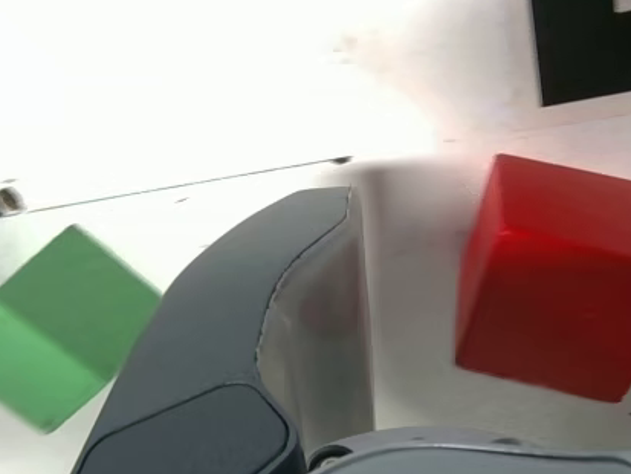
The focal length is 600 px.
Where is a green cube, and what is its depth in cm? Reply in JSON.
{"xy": [54, 335], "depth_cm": 16.5}
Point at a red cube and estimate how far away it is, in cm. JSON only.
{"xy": [576, 271], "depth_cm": 12.0}
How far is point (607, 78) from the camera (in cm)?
13.8
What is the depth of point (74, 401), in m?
0.17
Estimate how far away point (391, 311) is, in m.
0.19
